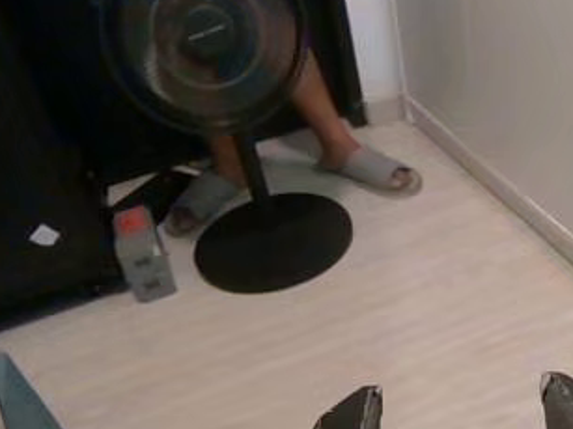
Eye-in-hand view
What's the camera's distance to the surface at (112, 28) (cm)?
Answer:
129.6 cm from the camera.
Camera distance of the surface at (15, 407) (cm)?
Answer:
Depth: 93.7 cm.
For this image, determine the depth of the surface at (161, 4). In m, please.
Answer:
Looks like 1.299 m.
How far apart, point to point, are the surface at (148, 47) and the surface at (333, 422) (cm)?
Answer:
Best guess: 126.7 cm.
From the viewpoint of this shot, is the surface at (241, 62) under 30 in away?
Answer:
No
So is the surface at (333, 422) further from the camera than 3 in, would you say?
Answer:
Yes
